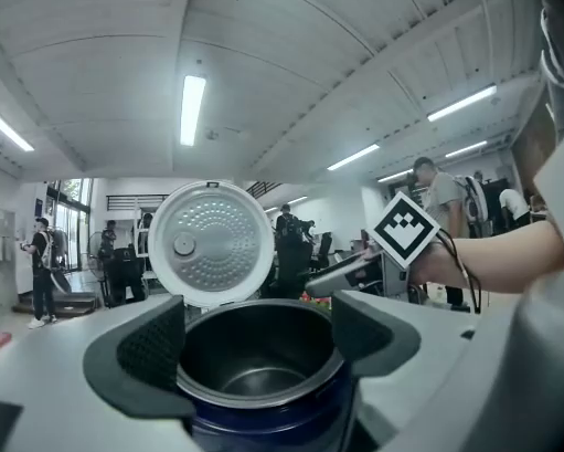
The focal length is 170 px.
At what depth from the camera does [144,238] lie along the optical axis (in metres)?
2.56

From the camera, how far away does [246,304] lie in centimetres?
29.4

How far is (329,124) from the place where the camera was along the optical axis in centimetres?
253.1

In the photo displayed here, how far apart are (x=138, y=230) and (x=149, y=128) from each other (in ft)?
5.20

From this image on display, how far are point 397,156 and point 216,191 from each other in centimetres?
537.1

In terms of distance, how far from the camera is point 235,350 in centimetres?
26.6

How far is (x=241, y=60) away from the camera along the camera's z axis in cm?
114.6

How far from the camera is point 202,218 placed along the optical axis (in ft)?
1.04

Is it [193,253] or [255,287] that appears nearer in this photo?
[193,253]

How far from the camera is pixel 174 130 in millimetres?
1873

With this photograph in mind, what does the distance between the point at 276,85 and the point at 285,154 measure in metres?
1.80

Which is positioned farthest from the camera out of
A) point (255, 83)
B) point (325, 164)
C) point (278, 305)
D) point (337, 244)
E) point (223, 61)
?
point (337, 244)

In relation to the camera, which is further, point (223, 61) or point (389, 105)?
point (389, 105)

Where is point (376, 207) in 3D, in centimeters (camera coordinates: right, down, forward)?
(306.9, -57.2, 507.5)

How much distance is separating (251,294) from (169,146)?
111.87 inches

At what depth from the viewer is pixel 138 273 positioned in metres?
1.67

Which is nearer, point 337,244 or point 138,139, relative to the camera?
point 138,139

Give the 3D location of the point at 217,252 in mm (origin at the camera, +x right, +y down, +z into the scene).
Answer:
(-132, 56, 328)

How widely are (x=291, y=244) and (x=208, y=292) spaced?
1.88m

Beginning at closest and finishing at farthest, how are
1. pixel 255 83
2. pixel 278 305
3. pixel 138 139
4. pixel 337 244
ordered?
1. pixel 278 305
2. pixel 255 83
3. pixel 138 139
4. pixel 337 244

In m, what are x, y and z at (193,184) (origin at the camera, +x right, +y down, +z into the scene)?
(-0.179, -0.085, 0.305)

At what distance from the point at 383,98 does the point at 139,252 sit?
15.848 ft

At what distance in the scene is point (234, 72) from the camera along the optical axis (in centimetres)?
127.5
